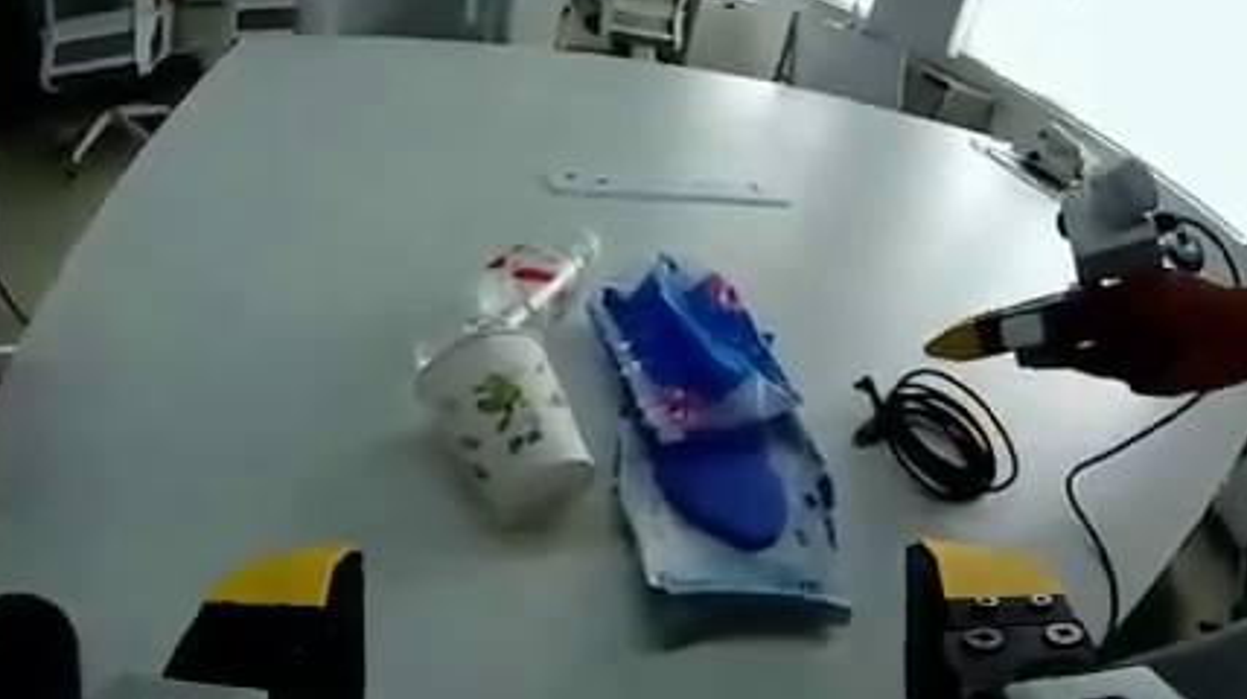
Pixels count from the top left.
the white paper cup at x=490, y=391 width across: 6 centimetres
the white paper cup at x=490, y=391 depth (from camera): 28 centimetres
